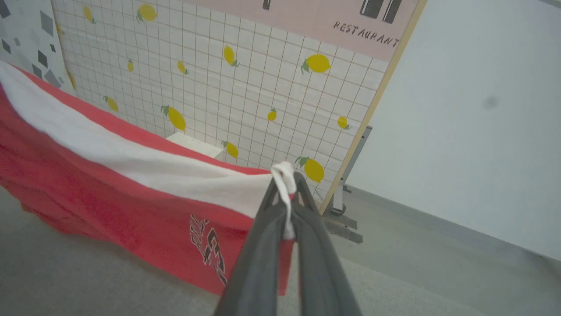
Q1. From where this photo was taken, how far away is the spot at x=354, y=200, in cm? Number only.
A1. 101.0

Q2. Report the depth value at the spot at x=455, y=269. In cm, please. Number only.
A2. 82.0

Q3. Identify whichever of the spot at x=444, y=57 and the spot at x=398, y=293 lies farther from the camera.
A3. spot at x=444, y=57

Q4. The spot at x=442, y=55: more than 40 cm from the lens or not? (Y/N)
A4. Y

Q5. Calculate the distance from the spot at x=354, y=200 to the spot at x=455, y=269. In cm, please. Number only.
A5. 45.1

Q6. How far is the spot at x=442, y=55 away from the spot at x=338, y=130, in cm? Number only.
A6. 38.5

